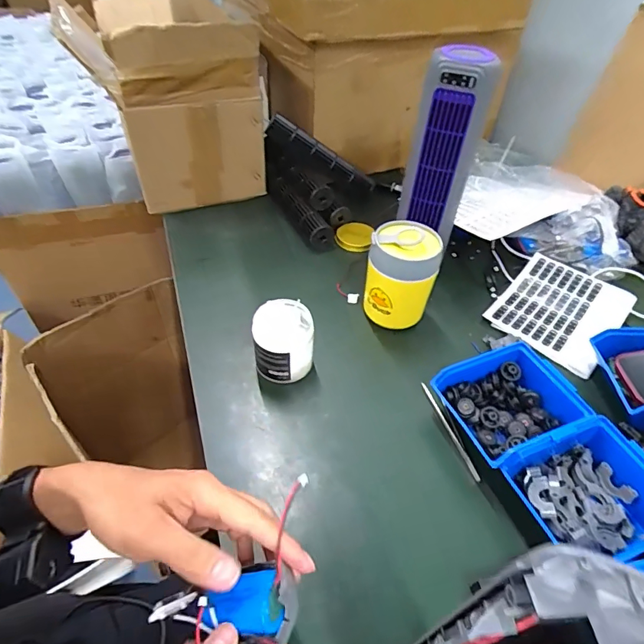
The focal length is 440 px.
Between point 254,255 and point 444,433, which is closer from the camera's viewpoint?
point 444,433

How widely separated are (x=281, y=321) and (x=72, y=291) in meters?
1.06

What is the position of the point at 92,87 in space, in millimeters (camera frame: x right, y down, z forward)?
(-699, -715, 1330)

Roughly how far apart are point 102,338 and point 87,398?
0.16 metres

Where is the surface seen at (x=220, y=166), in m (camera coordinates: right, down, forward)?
(-0.189, -0.289, 0.811)

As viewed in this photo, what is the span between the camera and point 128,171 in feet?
3.80

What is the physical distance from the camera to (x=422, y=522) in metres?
0.45

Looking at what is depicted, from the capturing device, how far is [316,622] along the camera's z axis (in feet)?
1.31

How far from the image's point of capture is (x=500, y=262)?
751 mm

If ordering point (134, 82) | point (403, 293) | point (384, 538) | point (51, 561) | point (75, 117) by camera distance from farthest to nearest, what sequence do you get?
point (75, 117) → point (134, 82) → point (403, 293) → point (384, 538) → point (51, 561)

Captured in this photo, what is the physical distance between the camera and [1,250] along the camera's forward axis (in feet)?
4.03

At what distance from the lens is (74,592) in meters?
0.59

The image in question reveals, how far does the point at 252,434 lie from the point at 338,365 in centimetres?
15.1

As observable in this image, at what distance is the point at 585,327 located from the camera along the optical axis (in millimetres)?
648

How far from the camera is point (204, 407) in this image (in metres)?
0.54

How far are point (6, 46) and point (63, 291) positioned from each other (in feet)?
3.40

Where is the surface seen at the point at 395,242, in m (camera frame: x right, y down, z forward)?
(0.096, -0.105, 0.572)

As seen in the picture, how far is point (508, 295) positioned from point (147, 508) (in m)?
0.60

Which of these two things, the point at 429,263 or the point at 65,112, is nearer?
the point at 429,263

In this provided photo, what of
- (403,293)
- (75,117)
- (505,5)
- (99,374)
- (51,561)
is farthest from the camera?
(75,117)

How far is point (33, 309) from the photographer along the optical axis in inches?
53.42

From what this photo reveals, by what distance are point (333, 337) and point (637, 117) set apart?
0.69m
